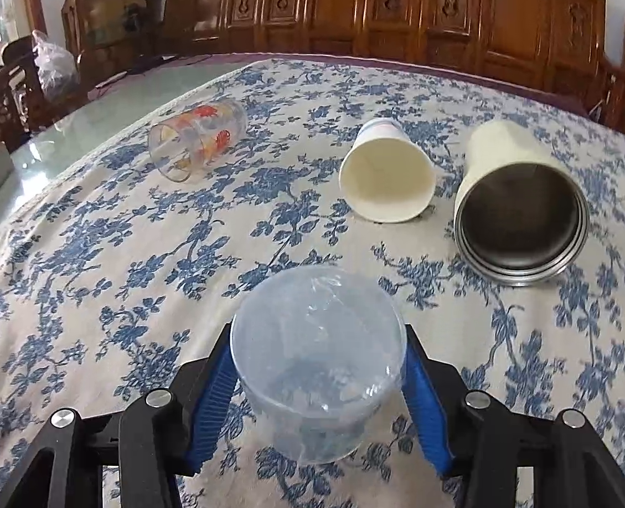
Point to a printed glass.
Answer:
(195, 138)

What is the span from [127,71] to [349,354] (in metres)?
1.827

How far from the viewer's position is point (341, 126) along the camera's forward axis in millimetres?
388

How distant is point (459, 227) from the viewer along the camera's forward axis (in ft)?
0.659

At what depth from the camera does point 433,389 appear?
0.261ft

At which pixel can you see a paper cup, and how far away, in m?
[387,180], 0.247 m

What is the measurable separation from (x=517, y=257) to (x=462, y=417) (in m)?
0.182

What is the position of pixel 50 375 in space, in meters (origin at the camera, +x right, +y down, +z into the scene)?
(-0.180, 0.084, 0.171)

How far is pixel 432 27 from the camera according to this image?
99.1cm

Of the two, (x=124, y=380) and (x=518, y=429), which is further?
(x=124, y=380)

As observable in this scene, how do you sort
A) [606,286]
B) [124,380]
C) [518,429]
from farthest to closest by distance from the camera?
[606,286], [124,380], [518,429]

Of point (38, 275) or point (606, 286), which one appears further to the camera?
point (38, 275)

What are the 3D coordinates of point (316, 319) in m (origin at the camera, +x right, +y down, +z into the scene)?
(0.001, 0.020, 0.103)

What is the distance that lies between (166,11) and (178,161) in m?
1.828

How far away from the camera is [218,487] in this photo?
13.1 cm

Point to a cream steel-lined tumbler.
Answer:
(519, 213)

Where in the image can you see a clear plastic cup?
(318,362)

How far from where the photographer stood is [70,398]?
16.1 cm

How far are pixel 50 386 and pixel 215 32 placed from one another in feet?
5.754

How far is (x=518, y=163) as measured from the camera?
15.7 cm

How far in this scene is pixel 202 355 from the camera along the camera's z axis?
186 mm
